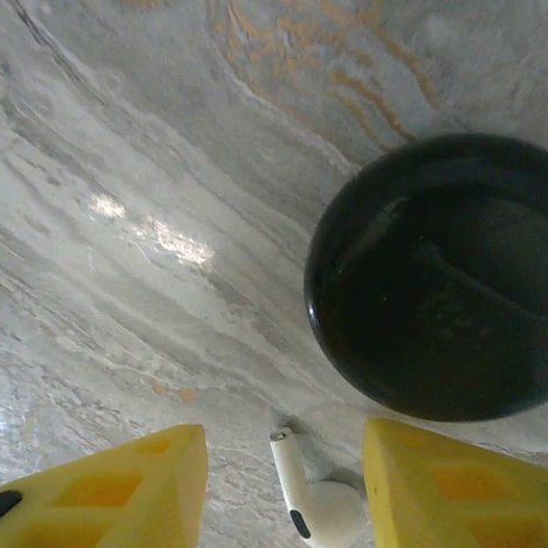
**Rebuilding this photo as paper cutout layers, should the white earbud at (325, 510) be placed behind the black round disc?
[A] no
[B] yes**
B

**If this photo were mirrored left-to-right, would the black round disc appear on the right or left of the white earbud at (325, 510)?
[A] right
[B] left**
B

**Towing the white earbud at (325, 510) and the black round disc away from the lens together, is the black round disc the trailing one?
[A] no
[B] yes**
B

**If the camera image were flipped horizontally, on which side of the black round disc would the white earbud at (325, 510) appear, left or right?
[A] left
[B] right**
B

